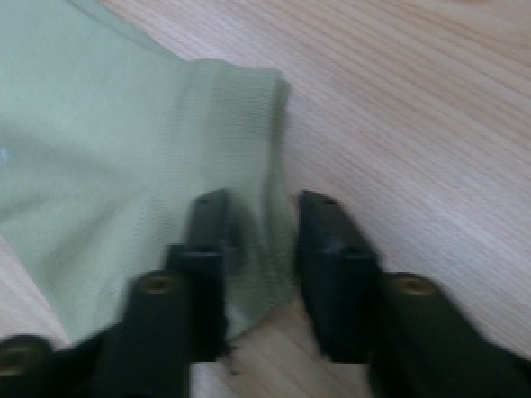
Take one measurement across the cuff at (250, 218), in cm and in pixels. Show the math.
Real span ≈ 6.8 cm
Edges: (240, 69), (258, 319)
Span in pixels = √((258 − 240)² + (319 − 69)²) = 251 px
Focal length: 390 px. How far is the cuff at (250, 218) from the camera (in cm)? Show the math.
Depth = focal length × real span ÷ span in pixels = 390 × 6.8 ÷ 251 = 10.6 cm
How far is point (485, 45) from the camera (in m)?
0.13
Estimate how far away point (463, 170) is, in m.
0.12
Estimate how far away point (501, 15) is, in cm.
13.2
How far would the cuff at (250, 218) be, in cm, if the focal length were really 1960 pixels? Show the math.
Depth = focal length × real span ÷ span in pixels = 1960 × 6.8 ÷ 251 = 53.1 cm
